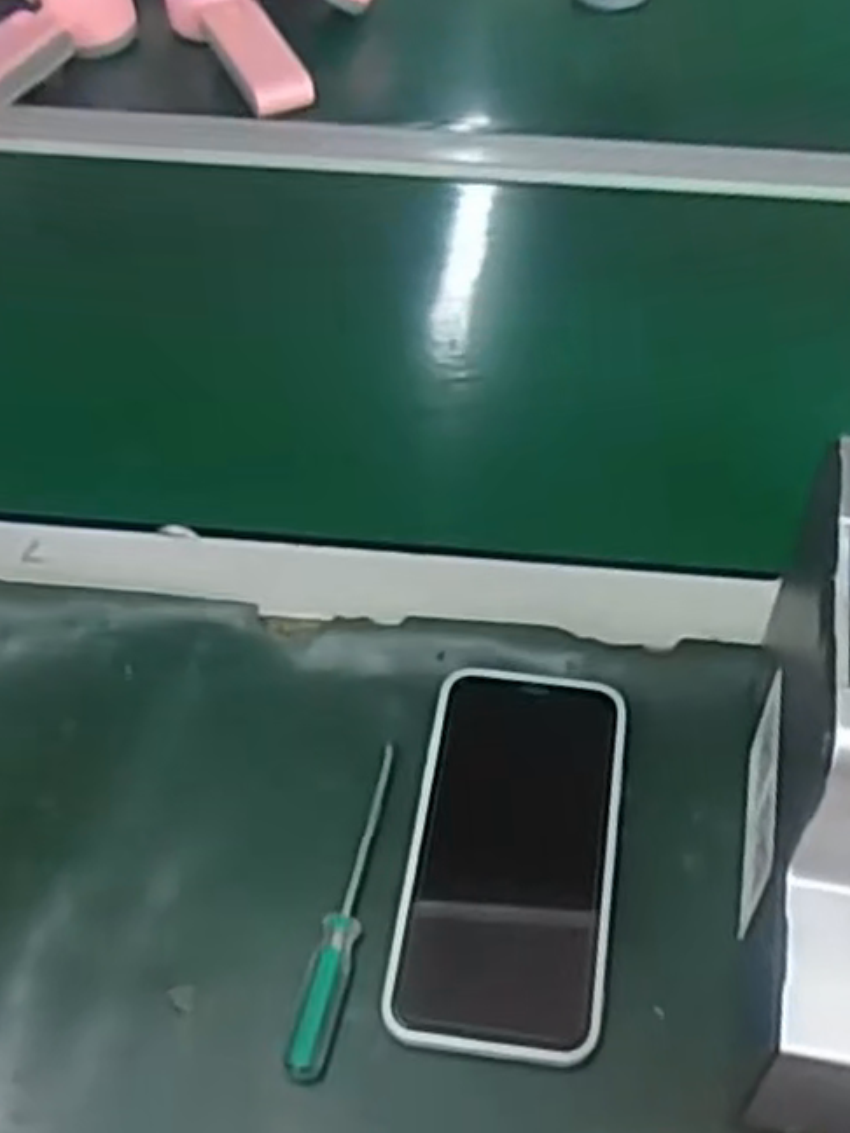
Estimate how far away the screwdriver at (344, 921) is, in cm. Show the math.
Edges: (393, 743), (299, 1084)
Real span across the line of sight: about 12.8 cm
Span in the image = sqrt((393 - 299)^2 + (1084 - 743)^2) = 354 px
Focal length: about 1230 px
Depth = focal length * real span / span in the image = 1230 * 12.8 / 354 = 44.5 cm
